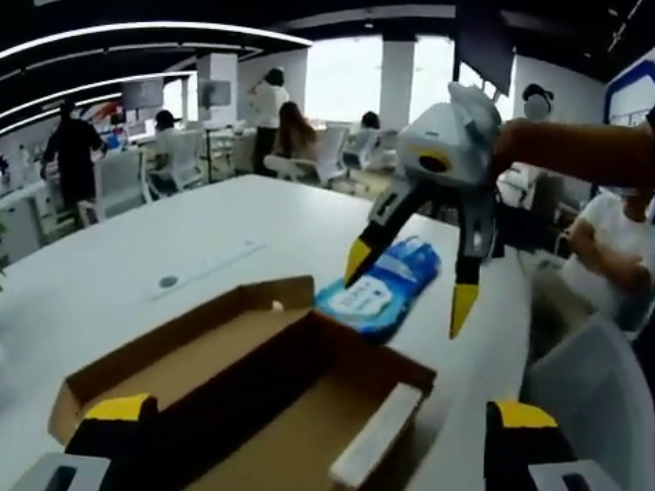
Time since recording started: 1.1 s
Query: checking depth order, the spot at (175, 222) or the box at pixel (259, 408) nearer the camera?
Result: the box at pixel (259, 408)
Query: Can you tell how much farther the camera is from the spot at (177, 48) than from the spot at (399, 477), in feet? A rough figure will do.
Result: 13 ft
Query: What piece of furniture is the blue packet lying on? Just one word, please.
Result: Table
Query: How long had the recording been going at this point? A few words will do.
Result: 1.1 seconds
Query: Guess how far the spot at (228, 44) is from the lens. Use feet. A rough figure will do.
Result: 15 ft
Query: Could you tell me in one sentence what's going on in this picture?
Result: A hand-held gripper with yellow-tipped fingers hovers over a white table holding an open cardboard box and a blue packet, while people sit and stand in the office behind.
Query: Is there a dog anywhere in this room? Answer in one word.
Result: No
Query: Work out how far the spot at (378, 46) is from the camera's viewpoint. Use feet. A rough figure will do.
Result: 13 ft
